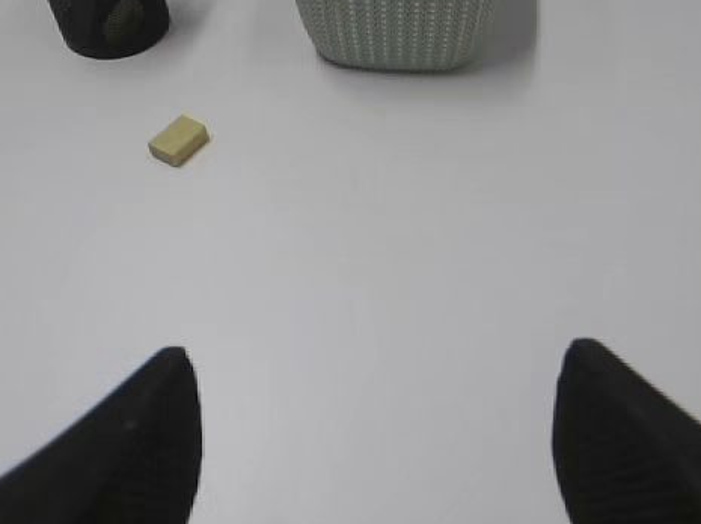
How far laterally do the gripper fingers have to travel to be aligned with the basket near [418, 12]? I need it in cm. Answer: 3.1 cm right
Please tell me the depth of the basket near [418, 12] as seen from the camera. I need it in cm. Answer: 47.2 cm
In the camera on the hand, the basket near [418, 12] is how much up or down from the gripper center line? I need it in cm. Answer: 1.4 cm up
